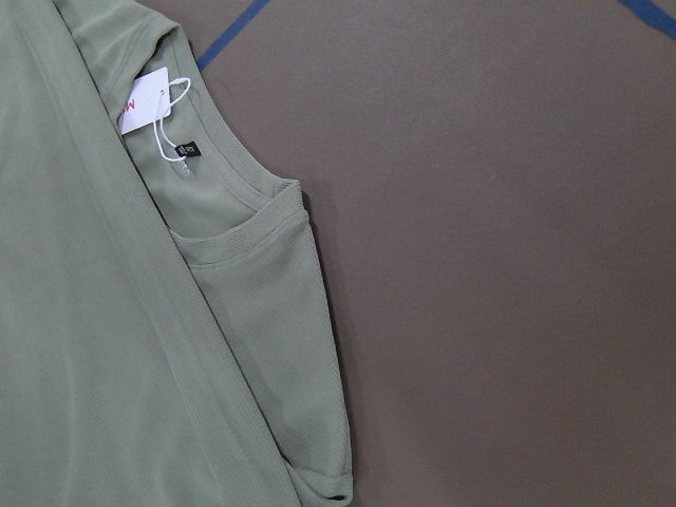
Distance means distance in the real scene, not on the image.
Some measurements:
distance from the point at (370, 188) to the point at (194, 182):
12.8 centimetres.
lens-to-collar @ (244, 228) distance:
31.7 centimetres.
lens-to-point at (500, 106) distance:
26.9 centimetres.
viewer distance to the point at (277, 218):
30.8 centimetres.
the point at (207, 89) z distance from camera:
34.5 centimetres.
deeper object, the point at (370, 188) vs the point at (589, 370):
The point at (370, 188).
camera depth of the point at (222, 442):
30.0 centimetres.
